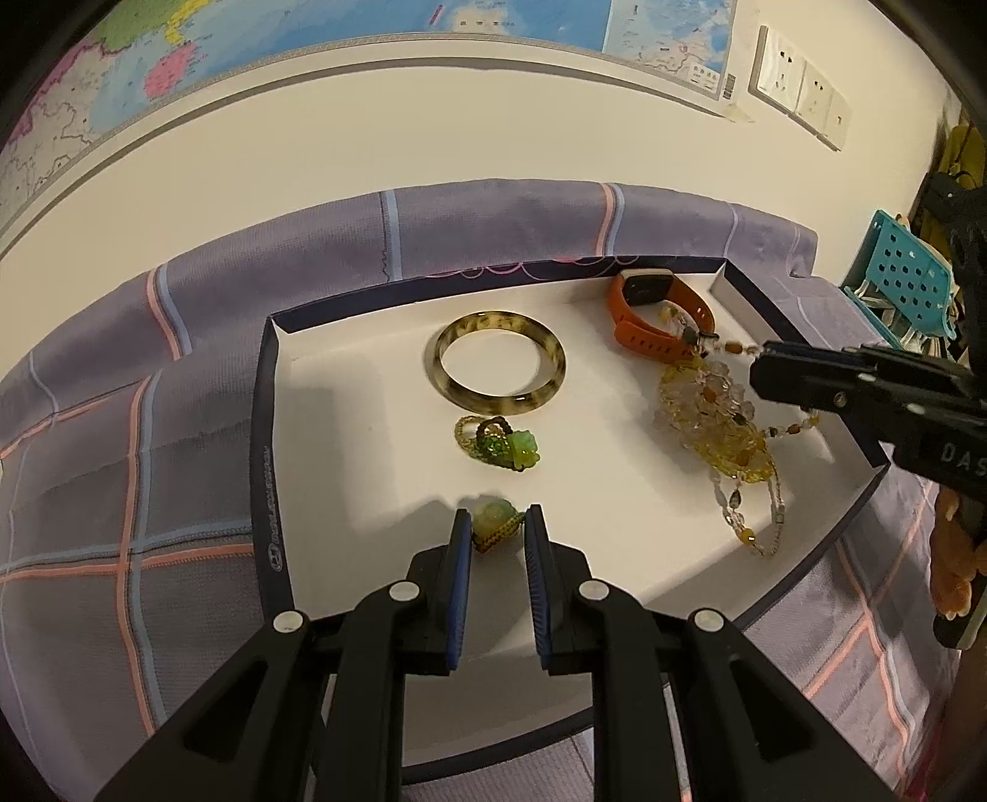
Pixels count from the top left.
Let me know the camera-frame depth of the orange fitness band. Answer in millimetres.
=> Roughly 204 mm.
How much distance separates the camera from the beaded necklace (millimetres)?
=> Roughly 157 mm.
